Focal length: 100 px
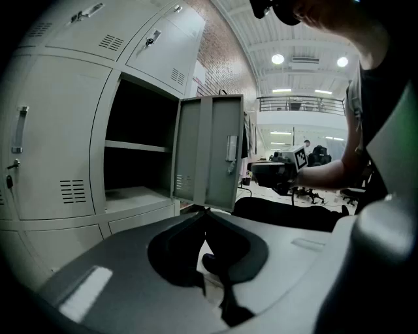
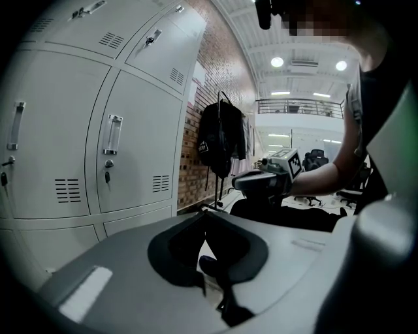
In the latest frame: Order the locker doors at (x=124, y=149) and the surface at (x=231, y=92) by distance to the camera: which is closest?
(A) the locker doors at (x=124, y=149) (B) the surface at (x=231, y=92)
A
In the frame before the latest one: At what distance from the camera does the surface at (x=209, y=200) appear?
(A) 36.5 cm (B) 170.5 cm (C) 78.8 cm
A
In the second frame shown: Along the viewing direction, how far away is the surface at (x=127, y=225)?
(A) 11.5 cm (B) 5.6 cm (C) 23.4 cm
C
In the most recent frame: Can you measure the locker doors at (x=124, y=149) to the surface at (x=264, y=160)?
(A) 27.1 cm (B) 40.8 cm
B
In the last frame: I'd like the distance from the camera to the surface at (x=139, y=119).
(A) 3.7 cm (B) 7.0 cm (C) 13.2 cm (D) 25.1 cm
D
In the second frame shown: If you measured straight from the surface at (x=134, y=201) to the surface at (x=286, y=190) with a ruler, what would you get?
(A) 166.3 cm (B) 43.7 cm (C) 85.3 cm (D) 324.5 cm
B
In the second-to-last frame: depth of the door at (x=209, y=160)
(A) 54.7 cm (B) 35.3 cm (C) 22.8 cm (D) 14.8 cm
B
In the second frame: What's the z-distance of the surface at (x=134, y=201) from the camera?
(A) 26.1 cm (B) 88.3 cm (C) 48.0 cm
A
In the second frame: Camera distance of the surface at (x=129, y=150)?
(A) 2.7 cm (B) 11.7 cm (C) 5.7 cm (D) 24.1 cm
D
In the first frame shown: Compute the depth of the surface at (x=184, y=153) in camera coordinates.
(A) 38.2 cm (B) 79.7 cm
A
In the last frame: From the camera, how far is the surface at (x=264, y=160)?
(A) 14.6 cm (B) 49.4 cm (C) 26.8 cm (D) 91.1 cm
C
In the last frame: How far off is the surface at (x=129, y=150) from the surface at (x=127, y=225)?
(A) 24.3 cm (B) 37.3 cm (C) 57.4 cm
A
